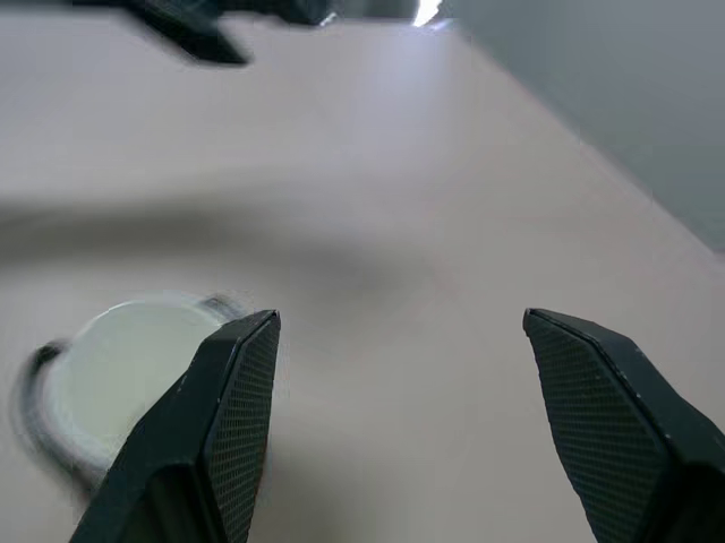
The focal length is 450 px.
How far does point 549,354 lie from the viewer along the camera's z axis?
91 mm

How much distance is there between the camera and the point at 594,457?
0.074 metres

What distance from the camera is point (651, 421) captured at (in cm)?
6.2

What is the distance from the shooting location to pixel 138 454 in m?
0.060

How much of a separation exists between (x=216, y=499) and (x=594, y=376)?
0.062 metres

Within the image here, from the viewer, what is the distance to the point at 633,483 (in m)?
0.065

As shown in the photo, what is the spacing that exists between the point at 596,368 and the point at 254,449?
0.060 metres

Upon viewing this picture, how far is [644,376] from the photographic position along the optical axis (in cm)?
6.9

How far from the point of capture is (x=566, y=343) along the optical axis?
3.30 inches

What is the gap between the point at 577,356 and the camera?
0.080 metres

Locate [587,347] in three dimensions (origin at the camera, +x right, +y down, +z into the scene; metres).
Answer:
(0.040, 0.013, 0.077)

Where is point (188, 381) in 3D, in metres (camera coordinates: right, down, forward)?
(-0.026, 0.017, 0.069)

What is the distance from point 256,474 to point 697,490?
0.219 ft

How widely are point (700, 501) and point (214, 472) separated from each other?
0.214ft

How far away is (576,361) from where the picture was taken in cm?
8.1

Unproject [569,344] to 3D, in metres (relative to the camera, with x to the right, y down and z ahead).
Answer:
(0.039, 0.014, 0.083)
